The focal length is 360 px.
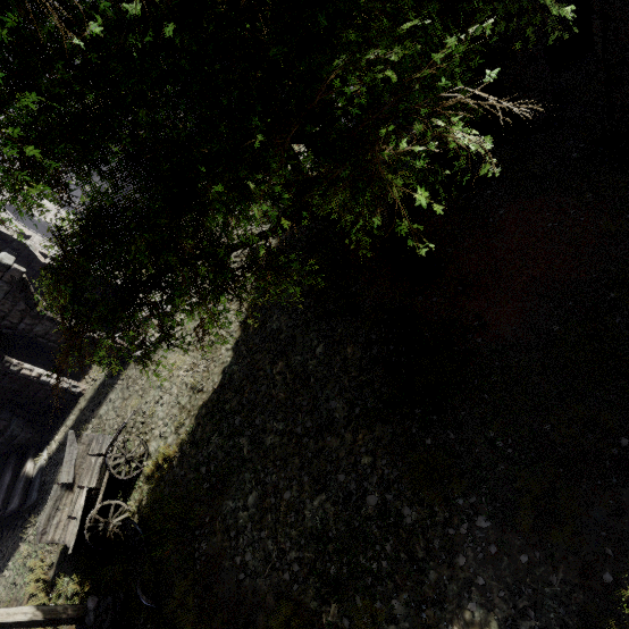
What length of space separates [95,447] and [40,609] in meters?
4.30

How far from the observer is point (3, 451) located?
14.4 m

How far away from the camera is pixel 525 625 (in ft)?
16.0

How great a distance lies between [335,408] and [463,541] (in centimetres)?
360

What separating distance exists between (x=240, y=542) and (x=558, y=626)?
19.8 ft

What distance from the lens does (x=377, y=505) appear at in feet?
22.3

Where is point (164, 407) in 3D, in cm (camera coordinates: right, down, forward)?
(-495, 308, 1199)

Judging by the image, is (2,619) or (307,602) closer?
(307,602)

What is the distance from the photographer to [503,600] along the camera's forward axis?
5120 millimetres

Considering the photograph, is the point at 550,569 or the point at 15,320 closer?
the point at 550,569

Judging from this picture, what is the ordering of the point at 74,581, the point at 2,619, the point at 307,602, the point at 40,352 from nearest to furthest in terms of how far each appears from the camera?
the point at 307,602 → the point at 2,619 → the point at 74,581 → the point at 40,352

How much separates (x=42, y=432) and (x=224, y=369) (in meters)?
9.40

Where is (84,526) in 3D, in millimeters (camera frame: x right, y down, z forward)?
(-6089, 5631, 9609)

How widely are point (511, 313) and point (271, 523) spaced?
674 centimetres

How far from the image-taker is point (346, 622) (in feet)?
19.9

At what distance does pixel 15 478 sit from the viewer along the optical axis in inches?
548

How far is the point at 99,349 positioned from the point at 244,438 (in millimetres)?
5076

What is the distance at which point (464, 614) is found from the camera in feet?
17.3

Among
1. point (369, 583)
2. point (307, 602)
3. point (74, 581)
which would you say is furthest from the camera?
point (74, 581)

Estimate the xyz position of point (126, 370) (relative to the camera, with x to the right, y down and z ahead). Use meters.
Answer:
(-7.39, 2.24, 14.38)

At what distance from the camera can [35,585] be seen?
35.9 ft

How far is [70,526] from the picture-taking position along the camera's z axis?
10443mm

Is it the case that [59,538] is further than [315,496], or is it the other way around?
[59,538]
